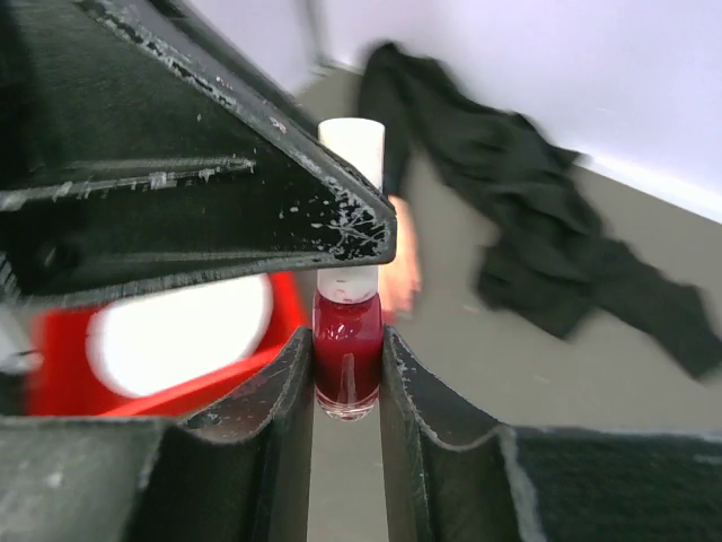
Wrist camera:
1. How far does the camera sit from the point at [300, 209], in centimeters? Number only.
9.4
2. Work out how far the point at [513, 160] is from the camera's viewpoint. I need it in centimeters. Number only.
57.0
3. Find the depth of the point at [256, 213]. I need it in centimeters. Number only.
9.2
4. I need the actual distance from the point at [95, 79] to the point at [300, 209], not the on-screen one. I need it in centimeters. Number only.
4.3
5. Depth reading at the point at [237, 369], in centimeters? Number only.
44.3
6. Compared with the point at [452, 367], is the point at [372, 353] farther from the camera?
Nope.
7. the depth at the point at [95, 79], in centimeters? Number only.
7.6
8. Please determine how far apart the point at [452, 367] and the point at [256, 213] are. I need it in centimeters. Number only.
44.3
